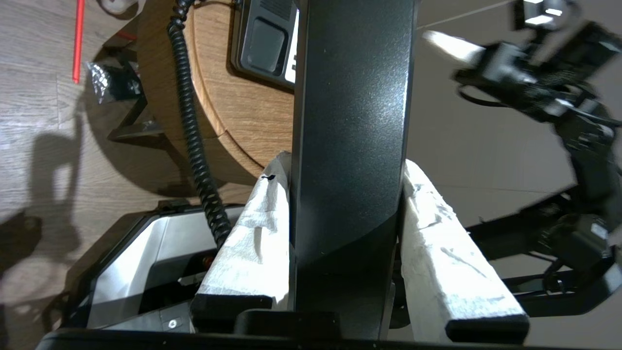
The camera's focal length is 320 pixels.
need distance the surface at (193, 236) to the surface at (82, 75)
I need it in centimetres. 48.7 centimetres
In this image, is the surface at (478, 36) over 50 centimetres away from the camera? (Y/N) Y
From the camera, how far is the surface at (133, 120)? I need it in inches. 31.2 inches
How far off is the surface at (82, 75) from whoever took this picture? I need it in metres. 0.747 metres
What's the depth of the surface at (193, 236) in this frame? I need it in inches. 26.9 inches
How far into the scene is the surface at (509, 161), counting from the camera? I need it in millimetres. 861 millimetres
